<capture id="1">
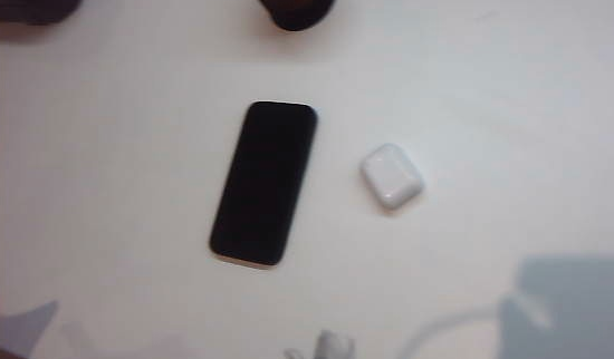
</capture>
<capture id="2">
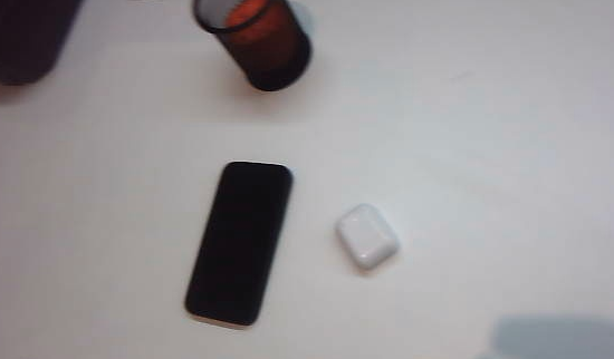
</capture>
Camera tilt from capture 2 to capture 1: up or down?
down
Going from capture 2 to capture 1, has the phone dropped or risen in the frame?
risen
